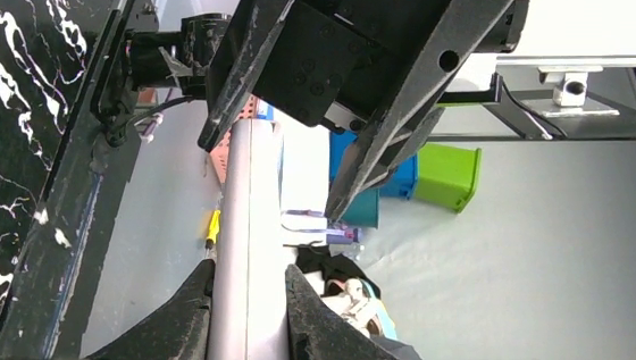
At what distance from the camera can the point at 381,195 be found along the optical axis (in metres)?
3.164

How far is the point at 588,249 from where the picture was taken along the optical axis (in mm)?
2941

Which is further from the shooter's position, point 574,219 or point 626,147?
point 626,147

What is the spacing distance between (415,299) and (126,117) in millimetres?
2557

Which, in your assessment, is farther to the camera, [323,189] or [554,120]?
[323,189]

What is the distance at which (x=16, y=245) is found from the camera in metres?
0.350

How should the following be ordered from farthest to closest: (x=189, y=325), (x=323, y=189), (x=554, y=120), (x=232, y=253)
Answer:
(x=323, y=189) > (x=554, y=120) > (x=232, y=253) > (x=189, y=325)

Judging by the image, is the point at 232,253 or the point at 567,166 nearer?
the point at 232,253

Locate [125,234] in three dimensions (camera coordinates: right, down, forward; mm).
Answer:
(-223, 63, 545)

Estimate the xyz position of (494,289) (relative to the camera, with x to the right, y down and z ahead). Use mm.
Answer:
(978, 614, 2854)

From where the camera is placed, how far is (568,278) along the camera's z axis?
286.0cm

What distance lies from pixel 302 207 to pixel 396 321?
833 mm

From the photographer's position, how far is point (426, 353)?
106.17 inches

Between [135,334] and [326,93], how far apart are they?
0.169 m

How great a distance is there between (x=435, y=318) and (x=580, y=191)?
119.9 cm

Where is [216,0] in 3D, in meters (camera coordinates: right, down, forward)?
(-0.172, -0.301, 0.825)

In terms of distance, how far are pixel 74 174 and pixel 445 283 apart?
2.701 metres

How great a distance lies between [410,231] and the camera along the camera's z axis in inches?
120.79

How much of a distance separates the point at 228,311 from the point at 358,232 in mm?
2936

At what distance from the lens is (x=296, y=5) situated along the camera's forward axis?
21.2 centimetres

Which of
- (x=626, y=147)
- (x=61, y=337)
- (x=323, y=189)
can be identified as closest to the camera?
(x=61, y=337)

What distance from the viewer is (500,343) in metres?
2.702

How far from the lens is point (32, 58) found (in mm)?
372
